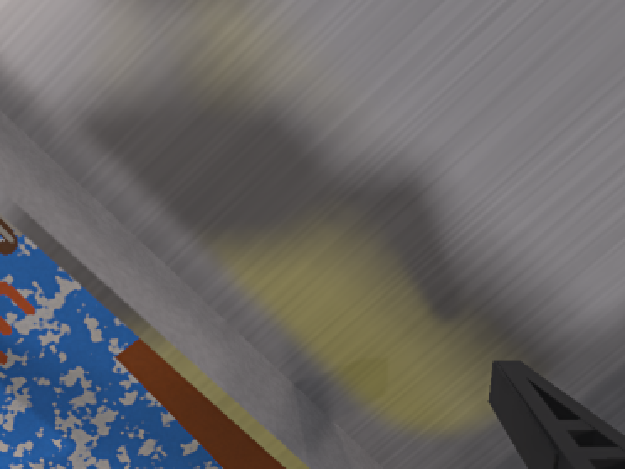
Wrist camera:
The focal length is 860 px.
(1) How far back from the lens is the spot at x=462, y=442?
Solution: 19.2 centimetres.
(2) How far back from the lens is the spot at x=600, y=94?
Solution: 17.1 centimetres.
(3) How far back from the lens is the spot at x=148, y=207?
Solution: 16.5 centimetres.
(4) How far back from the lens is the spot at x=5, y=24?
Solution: 15.0 centimetres.
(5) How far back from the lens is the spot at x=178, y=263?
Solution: 16.9 centimetres.
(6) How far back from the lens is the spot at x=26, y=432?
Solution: 17.9 centimetres.
